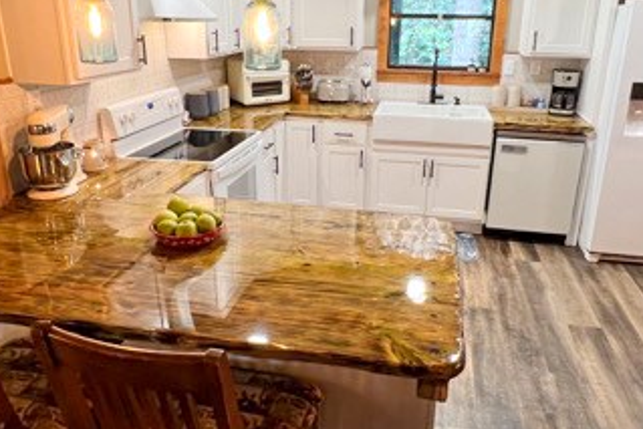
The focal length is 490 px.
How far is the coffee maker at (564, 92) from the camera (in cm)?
375.4
